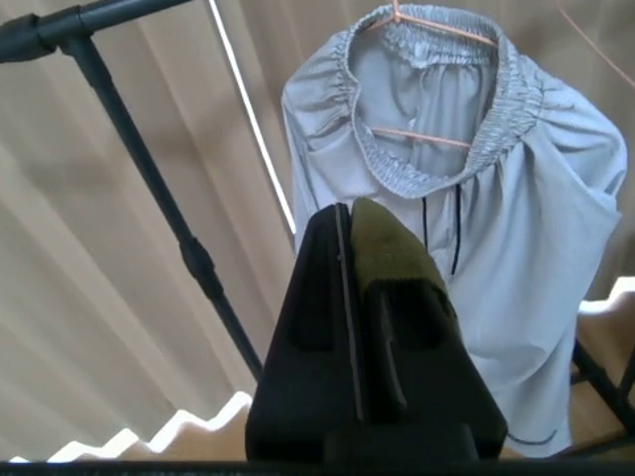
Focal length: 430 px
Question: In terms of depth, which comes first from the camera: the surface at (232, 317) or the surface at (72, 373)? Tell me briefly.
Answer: The surface at (232, 317) is closer to the camera.

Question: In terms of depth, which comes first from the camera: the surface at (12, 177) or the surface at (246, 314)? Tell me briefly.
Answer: The surface at (12, 177) is closer to the camera.

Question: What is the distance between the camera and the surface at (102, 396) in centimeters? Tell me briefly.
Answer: Roughly 109.4 centimeters from the viewpoint.

